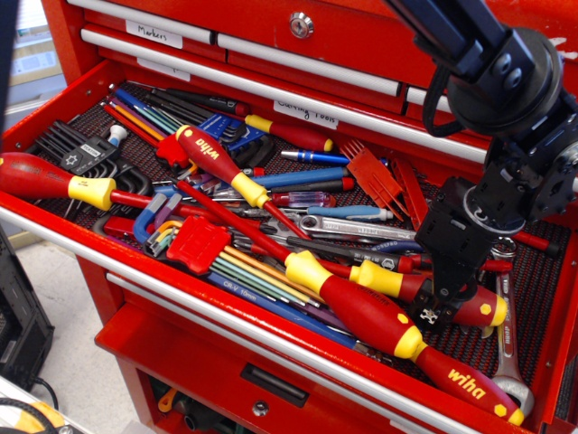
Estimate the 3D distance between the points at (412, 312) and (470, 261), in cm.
5.7
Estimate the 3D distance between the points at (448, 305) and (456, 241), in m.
0.043
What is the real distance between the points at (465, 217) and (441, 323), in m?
0.081
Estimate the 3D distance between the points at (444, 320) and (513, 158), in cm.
12.0
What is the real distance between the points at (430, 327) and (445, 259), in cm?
6.1
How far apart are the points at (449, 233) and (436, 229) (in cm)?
0.9
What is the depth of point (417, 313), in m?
0.404
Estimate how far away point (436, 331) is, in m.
0.396
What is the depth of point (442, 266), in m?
0.371
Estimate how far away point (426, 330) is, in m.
0.411
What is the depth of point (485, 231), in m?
0.341
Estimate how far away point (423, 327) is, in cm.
41.1
